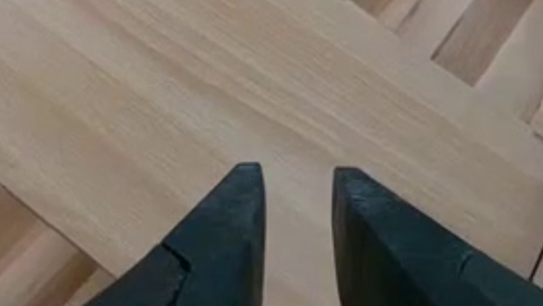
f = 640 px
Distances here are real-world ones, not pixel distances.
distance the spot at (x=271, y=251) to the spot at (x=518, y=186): 14 centimeters
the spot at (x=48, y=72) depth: 31 centimeters
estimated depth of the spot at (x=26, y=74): 31 centimeters
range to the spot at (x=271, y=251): 30 centimeters
